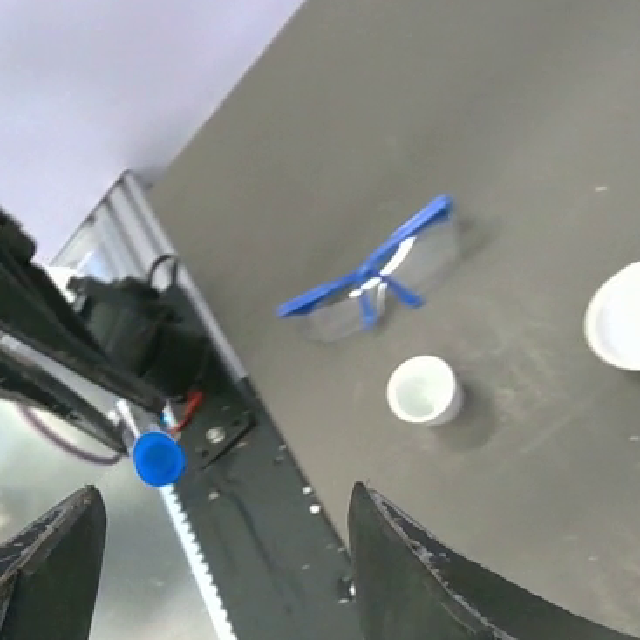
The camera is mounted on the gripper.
Of left or right, which half of the picture lacks the blue cap at (157, 454)?
(1) right (2) left
Answer: 1
If a curtain were drawn across the photo starting from the left edge, would the blue cap at (157, 454) be hidden before the centre is?
(1) yes (2) no
Answer: 1
